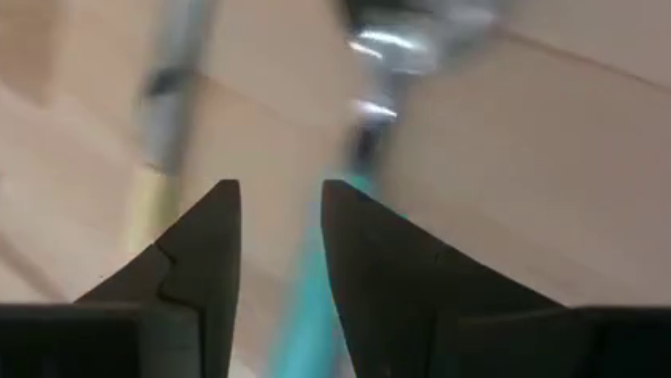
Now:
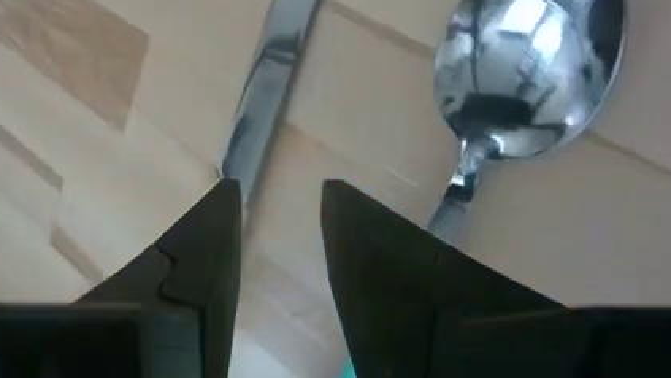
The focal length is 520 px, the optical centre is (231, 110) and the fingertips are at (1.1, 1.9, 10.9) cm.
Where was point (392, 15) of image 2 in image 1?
out of view
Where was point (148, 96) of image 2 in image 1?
[67, 65]
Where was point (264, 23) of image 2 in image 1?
out of view
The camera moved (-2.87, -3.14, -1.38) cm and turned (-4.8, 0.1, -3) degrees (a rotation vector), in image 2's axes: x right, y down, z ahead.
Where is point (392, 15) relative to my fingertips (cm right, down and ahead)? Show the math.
Match in image 1: out of view, so can't triangulate
Estimated depth ≈ 15.4 cm
Right of the camera = (x - centre x) * depth / focal length = (392 - 231) * 15.4 / 520 = 4.8 cm
Down from the camera = (y - centre y) * depth / focal length = (15 - 110) * 15.4 / 520 = -2.8 cm
Offset = (right, down, depth) - fingertips = (4.8, -2.8, 15.4) - (1.1, 1.9, 10.9) = (3.7, -4.7, 4.5) cm
Would the fingertips close on that exact spot? no
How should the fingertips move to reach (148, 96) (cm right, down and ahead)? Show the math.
Match in image 1: (67, 65)
Lens distortion: small
With the camera's turn undone = (67, 65) rotated by (4.8, -0.1, 3) degrees = (68, 12)
Disparity in y = 12 - 96 = -84 px
Pixels from centre = 12 - 110 = -98 px
Depth = (focal length * move down - pixels from centre * move ahead) / disparity = (520 * (-3.14) - (-98) * (-1.38)) / (-84) = (-1632.8 - 135.24) / (-84) = -1768.04 / (-84) = 21.0 cm
Right of the camera = (x - centre x) * depth / focal length = (148 - 231) * 21.0 / 520 = -3.4 cm
Down from the camera = (y - centre y) * depth / focal length = (96 - 110) * 21.0 / 520 = -0.6 cm
Offset = (right, down, depth) - fingertips = (-3.4, -0.6, 21.0) - (1.1, 1.9, 10.9) = (-4.5, -2.5, 10.1) cm
Would the fingertips close on that exact spot? no
